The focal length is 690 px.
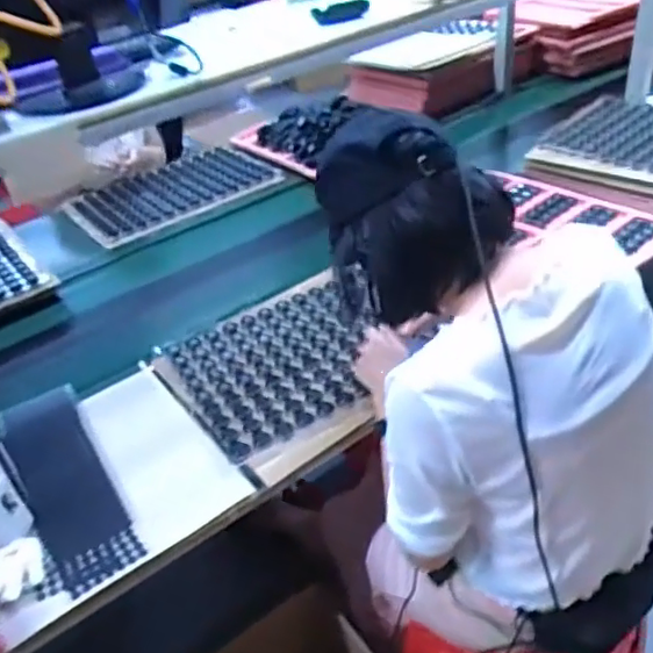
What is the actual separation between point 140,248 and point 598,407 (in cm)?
112.8

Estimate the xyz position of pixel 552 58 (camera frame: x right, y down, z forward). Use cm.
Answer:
(68.6, -81.3, 211.6)

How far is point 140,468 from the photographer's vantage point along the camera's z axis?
1053 millimetres

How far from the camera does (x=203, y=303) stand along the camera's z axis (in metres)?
1.561

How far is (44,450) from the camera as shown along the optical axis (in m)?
1.157

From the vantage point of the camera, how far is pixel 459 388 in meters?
0.761

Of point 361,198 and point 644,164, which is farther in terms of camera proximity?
point 644,164

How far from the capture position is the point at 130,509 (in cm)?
100.0

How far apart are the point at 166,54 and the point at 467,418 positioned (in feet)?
2.467

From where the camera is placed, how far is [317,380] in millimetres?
1152

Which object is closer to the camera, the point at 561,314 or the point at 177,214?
the point at 561,314

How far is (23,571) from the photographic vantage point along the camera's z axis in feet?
2.970

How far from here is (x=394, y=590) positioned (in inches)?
45.21

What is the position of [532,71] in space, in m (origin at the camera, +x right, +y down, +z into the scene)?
(0.643, -0.795, 2.171)

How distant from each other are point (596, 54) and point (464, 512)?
1.724m

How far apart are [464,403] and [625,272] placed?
0.264 meters

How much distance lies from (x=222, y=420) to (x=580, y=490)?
1.791 ft

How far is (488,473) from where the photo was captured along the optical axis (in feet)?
2.609

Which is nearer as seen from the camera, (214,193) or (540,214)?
(540,214)

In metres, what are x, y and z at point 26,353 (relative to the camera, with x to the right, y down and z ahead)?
(-0.624, 0.057, 1.428)

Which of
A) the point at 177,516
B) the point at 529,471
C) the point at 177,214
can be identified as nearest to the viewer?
the point at 529,471

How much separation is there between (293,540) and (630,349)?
44.53 inches

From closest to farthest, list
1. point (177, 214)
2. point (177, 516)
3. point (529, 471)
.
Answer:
point (529, 471) < point (177, 516) < point (177, 214)
